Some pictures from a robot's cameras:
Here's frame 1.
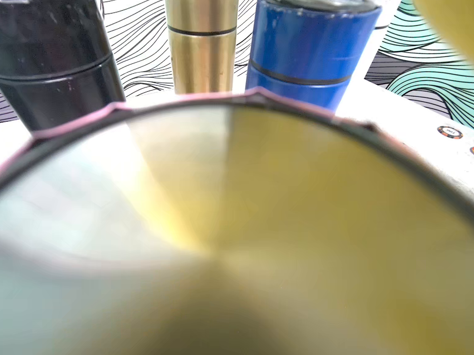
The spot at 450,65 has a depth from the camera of 55 centimetres.
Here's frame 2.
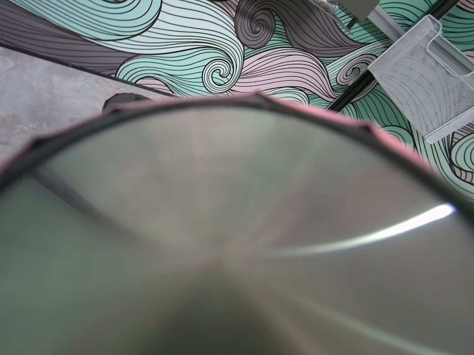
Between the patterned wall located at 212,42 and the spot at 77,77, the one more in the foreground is the spot at 77,77.
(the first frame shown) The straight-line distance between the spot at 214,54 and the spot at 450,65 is 65 centimetres.
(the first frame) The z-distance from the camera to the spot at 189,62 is 18 centimetres.
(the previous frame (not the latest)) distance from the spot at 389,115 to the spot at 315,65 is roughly 51 centimetres
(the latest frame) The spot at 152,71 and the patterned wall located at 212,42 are 18 centimetres apart.
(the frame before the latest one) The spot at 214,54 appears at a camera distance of 18 centimetres.
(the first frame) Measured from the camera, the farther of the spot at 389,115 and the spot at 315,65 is the spot at 389,115.
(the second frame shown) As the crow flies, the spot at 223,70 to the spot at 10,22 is 49 centimetres.
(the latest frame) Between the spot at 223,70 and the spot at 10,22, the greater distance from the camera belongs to the spot at 223,70.
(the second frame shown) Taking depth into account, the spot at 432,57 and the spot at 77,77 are 87 centimetres apart.
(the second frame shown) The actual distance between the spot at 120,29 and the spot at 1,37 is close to 25 centimetres.
